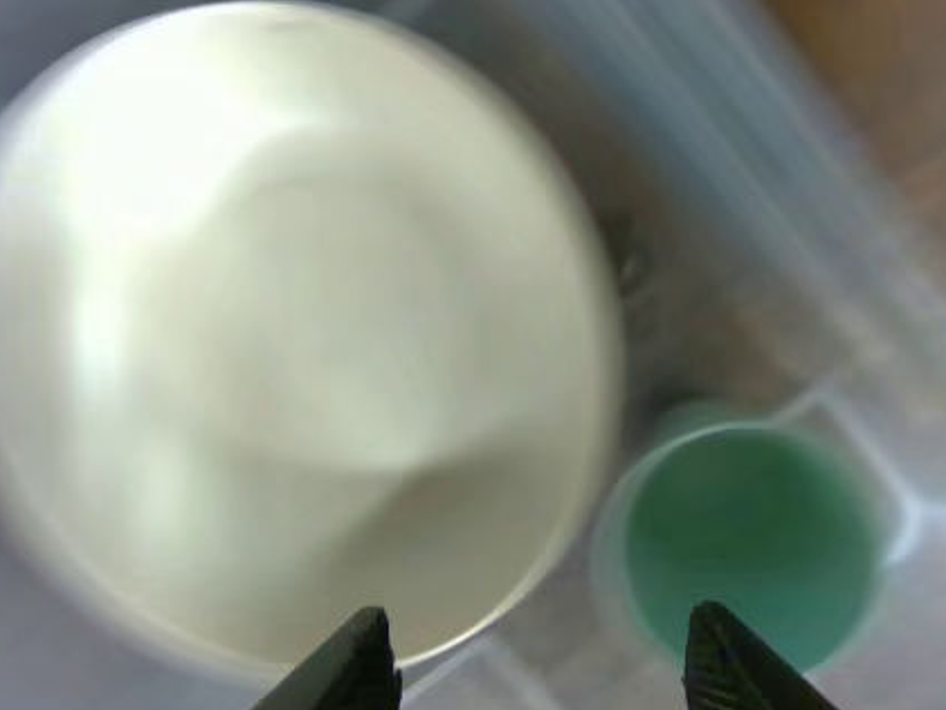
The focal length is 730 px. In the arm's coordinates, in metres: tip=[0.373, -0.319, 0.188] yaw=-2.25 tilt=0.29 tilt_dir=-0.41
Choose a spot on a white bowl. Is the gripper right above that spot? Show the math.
White bowl: at (284, 347)
Spot straight below the gripper: (584, 386)
Error right in the image ≈ -0.115 m
Error up in the image ≈ 0.015 m
Image right, in the arm's axes = (cos(yaw), sin(yaw)) = (cos(-2.25), sin(-2.25)) = (-0.628, -0.778)
Image up, in the arm's axes = (-sin(yaw), cos(yaw)) = (0.778, -0.628)
Move = error right × image right + error up × image up = -0.115 × (-0.628, -0.778) + 0.015 × (0.778, -0.628) = (0.084, 0.080) m
Goal = tip + move = (0.373, -0.319) + (0.084, 0.080) = (0.457, -0.239) m
Length of the move = √(0.084² + 0.080²) = 0.116 m
Lined up (within 0.02 m)? 0.116 ≥ 0.02, so no
